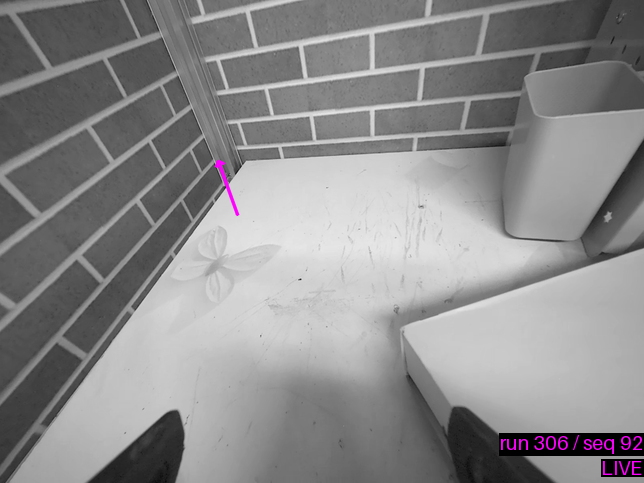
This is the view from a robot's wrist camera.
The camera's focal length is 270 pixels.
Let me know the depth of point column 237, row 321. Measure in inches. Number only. 9.3
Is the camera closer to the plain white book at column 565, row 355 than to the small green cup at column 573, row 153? yes
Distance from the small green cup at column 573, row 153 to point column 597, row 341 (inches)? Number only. 4.6
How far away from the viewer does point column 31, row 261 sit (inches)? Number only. 9.6
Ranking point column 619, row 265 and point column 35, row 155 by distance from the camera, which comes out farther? point column 35, row 155
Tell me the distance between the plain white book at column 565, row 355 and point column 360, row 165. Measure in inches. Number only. 12.6
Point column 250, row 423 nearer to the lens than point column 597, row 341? no
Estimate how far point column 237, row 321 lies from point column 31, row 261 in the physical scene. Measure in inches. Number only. 7.9
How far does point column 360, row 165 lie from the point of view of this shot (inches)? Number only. 16.1
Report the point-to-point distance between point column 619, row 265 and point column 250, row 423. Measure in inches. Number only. 9.9
